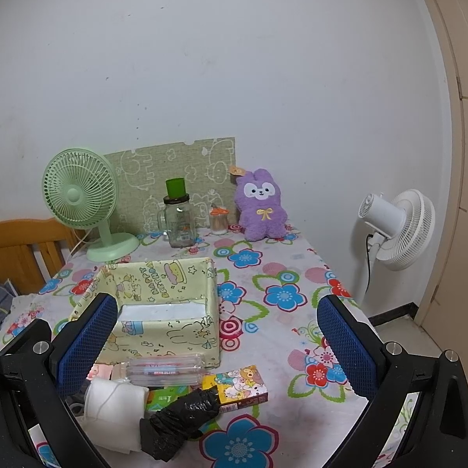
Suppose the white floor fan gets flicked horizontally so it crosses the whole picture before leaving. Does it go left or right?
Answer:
left
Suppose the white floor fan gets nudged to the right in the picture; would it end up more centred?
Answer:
no
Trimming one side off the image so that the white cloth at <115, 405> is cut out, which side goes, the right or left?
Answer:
left
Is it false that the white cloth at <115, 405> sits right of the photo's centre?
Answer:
yes
